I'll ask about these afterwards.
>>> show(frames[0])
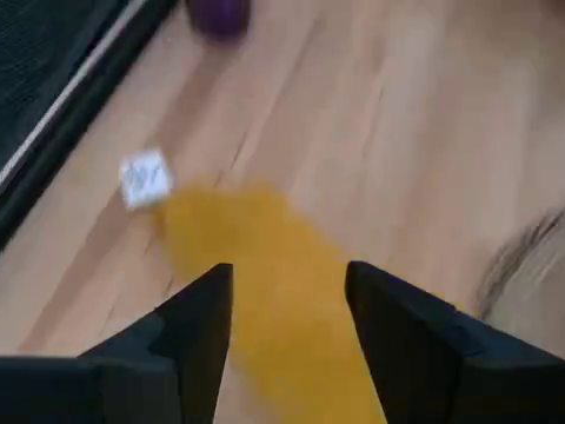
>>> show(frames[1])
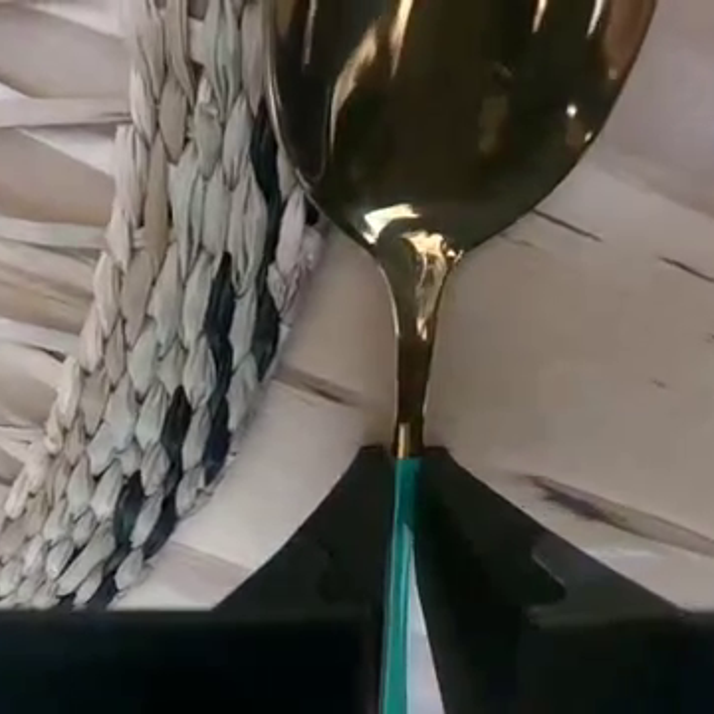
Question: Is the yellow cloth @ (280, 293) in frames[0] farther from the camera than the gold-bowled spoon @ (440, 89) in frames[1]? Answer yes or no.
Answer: Yes

